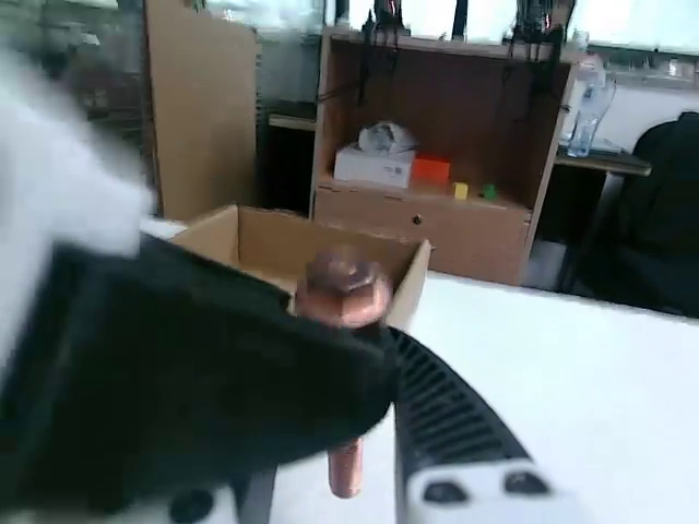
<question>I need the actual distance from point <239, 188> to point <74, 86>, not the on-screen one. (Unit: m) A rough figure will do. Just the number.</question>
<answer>0.5</answer>
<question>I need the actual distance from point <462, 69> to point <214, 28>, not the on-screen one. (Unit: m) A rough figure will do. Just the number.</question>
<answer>0.6</answer>
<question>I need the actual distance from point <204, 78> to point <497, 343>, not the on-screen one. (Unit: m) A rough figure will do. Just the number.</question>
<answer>1.1</answer>
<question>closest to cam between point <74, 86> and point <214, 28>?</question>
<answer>point <74, 86></answer>
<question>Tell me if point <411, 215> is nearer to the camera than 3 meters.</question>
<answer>Yes.</answer>
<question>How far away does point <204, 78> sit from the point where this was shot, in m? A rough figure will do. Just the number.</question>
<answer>1.2</answer>
